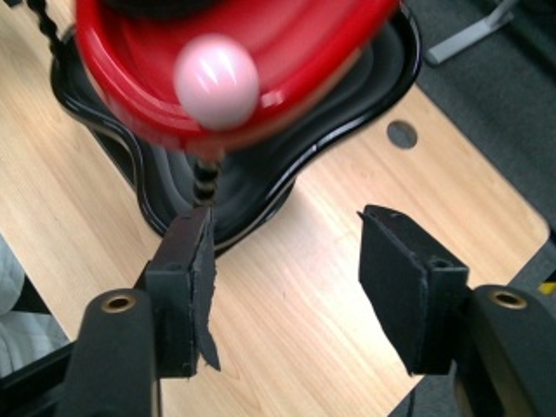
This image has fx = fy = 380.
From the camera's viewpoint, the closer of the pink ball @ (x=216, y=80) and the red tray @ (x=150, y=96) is the pink ball.
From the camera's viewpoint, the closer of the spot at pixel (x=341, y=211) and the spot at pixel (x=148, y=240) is the spot at pixel (x=148, y=240).
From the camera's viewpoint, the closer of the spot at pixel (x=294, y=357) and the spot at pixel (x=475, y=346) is the spot at pixel (x=475, y=346).
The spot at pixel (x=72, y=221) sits 43.2 centimeters from the camera.
